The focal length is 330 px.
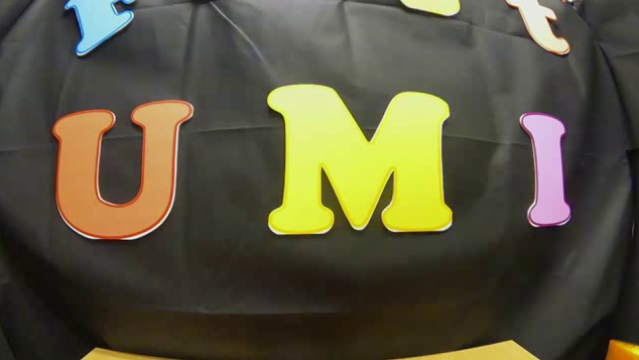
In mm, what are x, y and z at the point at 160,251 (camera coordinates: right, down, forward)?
(-299, 144, 539)

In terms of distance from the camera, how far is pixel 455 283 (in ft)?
1.974

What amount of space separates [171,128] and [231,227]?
247mm

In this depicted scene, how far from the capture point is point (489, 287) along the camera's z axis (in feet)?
2.038

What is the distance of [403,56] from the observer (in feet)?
2.039

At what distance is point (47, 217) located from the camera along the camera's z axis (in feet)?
1.638

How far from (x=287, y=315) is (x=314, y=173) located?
0.310 meters

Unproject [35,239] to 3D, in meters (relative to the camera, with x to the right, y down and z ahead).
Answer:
(-0.606, 0.109, 0.482)

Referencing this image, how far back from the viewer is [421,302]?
0.597 m

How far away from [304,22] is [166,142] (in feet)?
1.304

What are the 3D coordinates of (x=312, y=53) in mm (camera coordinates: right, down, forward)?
(-8, -287, 598)

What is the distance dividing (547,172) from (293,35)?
2.157ft

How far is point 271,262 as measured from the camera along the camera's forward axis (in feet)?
1.826

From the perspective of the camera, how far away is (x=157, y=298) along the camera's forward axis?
53.5 centimetres

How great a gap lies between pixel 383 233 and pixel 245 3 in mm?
628

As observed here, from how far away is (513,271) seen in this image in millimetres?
628

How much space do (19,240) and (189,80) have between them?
0.548m

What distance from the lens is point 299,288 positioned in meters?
0.566
